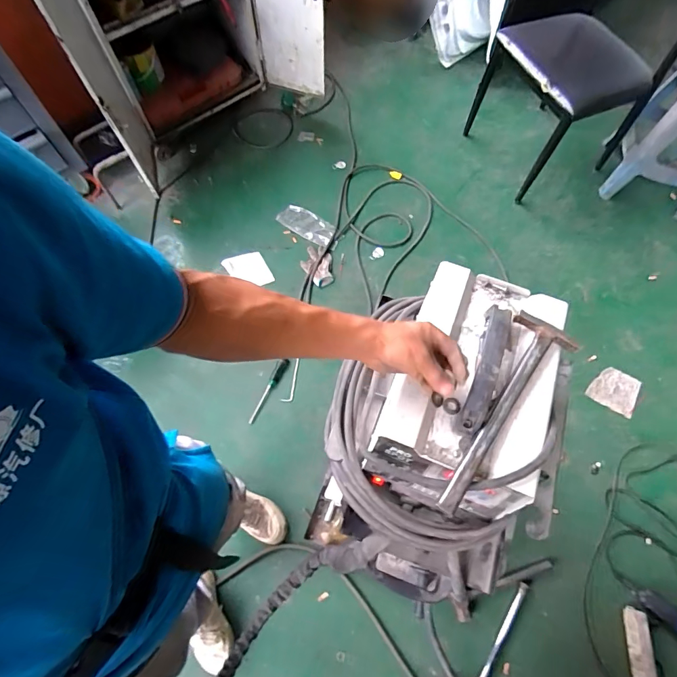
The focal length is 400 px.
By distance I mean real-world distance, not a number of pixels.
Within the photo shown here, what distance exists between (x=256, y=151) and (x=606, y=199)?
158.3cm

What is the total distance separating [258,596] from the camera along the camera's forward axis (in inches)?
45.07

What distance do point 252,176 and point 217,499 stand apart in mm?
1637

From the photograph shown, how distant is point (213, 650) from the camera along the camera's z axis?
3.434ft

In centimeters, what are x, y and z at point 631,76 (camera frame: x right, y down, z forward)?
(111.7, -99.6, 152.5)

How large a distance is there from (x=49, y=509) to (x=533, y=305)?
2.091 ft

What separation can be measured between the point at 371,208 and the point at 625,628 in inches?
64.67

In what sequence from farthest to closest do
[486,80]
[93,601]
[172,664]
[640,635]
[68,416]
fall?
1. [486,80]
2. [640,635]
3. [172,664]
4. [93,601]
5. [68,416]

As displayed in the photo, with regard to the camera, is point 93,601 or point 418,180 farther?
point 418,180

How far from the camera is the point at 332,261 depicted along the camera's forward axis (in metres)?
1.61

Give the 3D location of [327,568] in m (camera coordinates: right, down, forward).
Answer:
(-0.033, 0.676, 1.178)

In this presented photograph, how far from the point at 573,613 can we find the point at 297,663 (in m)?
0.80

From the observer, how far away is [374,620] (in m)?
1.12

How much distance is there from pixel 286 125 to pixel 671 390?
1.94 metres

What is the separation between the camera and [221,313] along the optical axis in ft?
1.34

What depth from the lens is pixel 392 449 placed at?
563 mm

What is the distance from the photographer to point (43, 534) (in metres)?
0.23

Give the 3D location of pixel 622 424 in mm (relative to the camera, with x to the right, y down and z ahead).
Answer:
(980, 296, 1383)

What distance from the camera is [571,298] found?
153.6 cm

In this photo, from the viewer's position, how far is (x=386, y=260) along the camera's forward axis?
5.331 feet

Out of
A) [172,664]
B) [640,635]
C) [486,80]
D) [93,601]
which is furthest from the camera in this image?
[486,80]

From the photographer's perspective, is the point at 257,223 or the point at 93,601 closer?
the point at 93,601

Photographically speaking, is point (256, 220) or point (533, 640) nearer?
point (533, 640)
